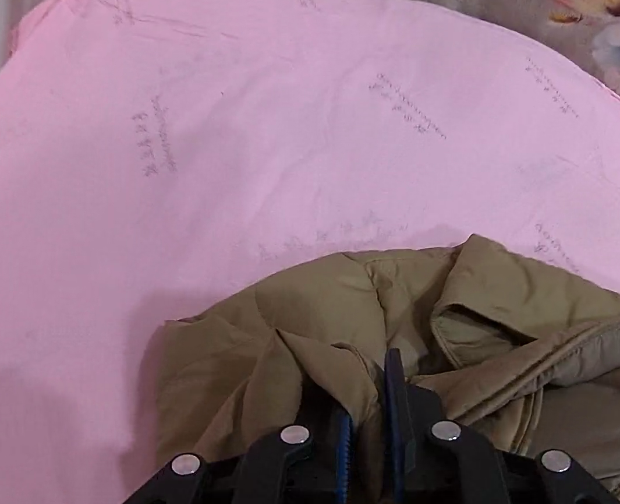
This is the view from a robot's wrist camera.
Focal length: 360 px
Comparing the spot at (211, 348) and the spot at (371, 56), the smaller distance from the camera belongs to the spot at (211, 348).
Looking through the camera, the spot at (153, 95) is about 28.9 cm away.
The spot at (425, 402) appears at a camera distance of 8.5 cm.
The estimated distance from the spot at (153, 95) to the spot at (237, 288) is 20.9 cm.
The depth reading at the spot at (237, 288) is 21.7 cm.
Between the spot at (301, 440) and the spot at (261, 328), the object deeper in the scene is the spot at (261, 328).
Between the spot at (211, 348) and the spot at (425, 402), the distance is 10.5 cm.
